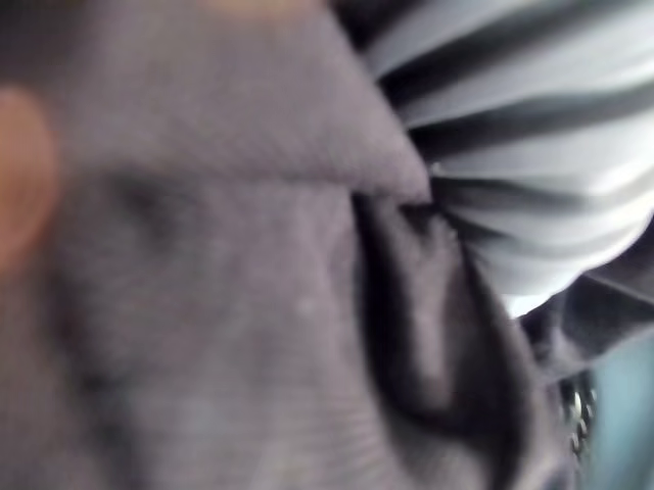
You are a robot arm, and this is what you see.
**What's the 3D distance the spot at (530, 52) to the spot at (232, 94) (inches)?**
2.5

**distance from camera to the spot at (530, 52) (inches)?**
2.6

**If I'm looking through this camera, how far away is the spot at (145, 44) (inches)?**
2.4

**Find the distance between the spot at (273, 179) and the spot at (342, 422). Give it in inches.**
1.9

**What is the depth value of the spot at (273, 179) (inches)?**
2.4

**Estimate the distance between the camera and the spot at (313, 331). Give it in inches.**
2.5

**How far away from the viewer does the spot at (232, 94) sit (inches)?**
2.6

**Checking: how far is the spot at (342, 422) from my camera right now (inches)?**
2.5

